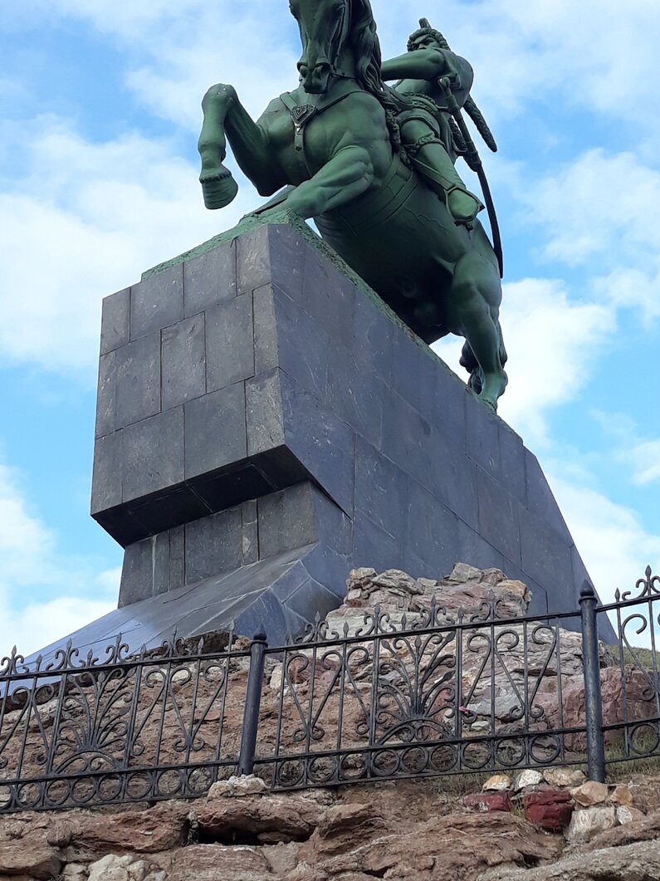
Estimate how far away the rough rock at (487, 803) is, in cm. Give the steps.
Edge pixels: (462, 802), (511, 801)
True span: about 19.5 cm
Apparent span = sqrt((511 - 462)^2 + (802 - 801)^2) = 49 px
Focal length: about 1690 px
Distance from the camera = focal length * true span / apparent span = 1690 * 19.5 / 49 = 672.6 cm
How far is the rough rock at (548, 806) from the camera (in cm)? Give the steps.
Edge pixels: (523, 809), (573, 809)
True span: about 20.1 cm
Apparent span = 573 - 523 = 50 px
Distance from the camera = focal length * true span / apparent span = 1690 * 20.1 / 50 = 679.4 cm
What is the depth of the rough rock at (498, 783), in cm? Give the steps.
Edge pixels: (482, 785), (512, 785)
True span: about 12.4 cm
Apparent span = 512 - 482 = 30 px
Distance from the camera = focal length * true span / apparent span = 1690 * 12.4 / 30 = 698.5 cm
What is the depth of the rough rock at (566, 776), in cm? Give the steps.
Edge pixels: (542, 775), (586, 777)
True span: about 18.2 cm
Apparent span = sqrt((586 - 542)^2 + (777 - 775)^2) = 44 px
Distance from the camera = focal length * true span / apparent span = 1690 * 18.2 / 44 = 699.0 cm
